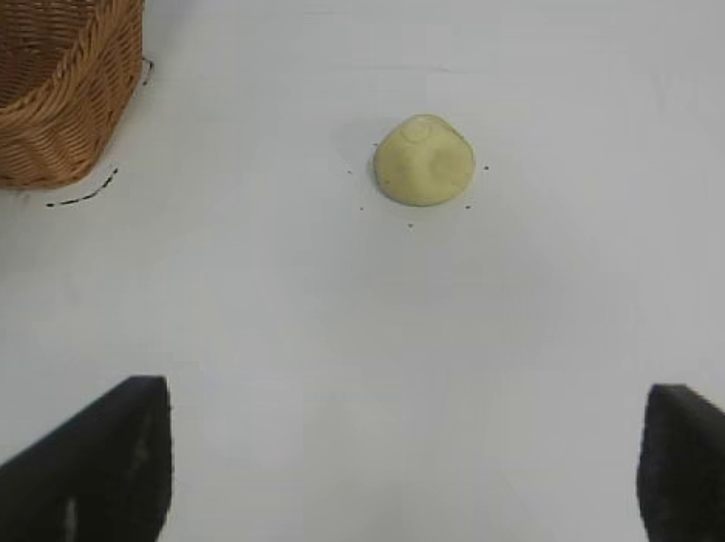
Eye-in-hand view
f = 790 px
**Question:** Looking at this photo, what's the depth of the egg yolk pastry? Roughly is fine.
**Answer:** 46 cm

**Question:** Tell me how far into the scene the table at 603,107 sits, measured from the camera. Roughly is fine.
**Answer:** 53 cm

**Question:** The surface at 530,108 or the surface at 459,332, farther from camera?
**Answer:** the surface at 530,108

